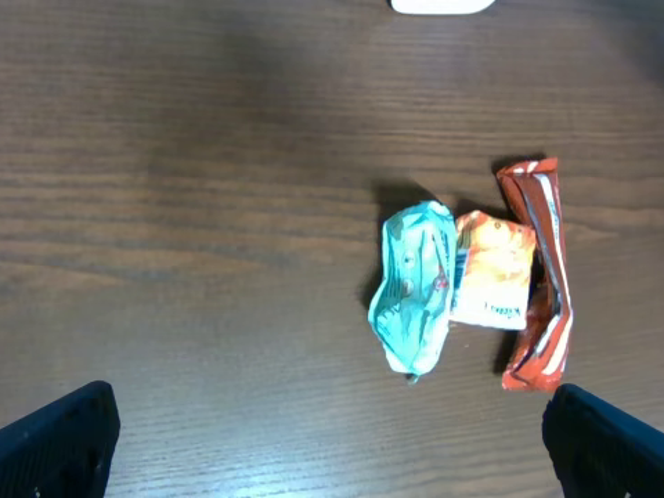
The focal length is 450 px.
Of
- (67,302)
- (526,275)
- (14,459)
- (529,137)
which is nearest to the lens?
(14,459)

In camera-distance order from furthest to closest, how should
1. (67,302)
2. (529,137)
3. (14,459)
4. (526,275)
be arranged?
(529,137) > (526,275) > (67,302) > (14,459)

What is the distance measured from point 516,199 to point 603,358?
147mm

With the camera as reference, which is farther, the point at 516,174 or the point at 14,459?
the point at 516,174

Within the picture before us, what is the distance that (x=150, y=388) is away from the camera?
0.890 ft

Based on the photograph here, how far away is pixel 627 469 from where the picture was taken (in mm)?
72

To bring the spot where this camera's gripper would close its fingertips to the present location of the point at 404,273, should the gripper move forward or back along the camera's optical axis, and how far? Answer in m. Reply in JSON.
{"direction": "forward", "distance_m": 0.199}

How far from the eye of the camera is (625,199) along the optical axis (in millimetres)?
375

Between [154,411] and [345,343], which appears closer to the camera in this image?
[154,411]

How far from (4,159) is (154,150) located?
8.6cm

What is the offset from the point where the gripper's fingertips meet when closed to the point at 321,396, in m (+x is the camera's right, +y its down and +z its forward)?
(-0.005, 0.063, 0.201)

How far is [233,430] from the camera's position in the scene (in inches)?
11.03

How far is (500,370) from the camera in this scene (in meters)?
0.329

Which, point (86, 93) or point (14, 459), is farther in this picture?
point (86, 93)

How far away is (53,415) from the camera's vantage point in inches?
3.04

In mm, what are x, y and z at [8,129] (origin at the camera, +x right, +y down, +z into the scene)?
(-196, -73, 269)

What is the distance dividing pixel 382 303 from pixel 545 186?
15.0 cm

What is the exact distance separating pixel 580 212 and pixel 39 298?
39.1cm

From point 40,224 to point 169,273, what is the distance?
0.080 meters

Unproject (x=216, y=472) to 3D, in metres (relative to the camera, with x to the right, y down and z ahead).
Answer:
(-0.071, 0.138, 0.275)

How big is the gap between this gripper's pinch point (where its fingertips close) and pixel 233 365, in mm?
203

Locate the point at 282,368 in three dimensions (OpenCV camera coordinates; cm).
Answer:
(-3.2, 7.8, 29.2)

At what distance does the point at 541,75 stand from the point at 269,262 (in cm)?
27.2

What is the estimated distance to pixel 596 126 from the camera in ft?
1.235

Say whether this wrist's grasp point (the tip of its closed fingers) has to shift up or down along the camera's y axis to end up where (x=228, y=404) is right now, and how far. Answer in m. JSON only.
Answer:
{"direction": "down", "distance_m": 0.064}

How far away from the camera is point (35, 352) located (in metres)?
0.258

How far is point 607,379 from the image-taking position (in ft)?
1.149
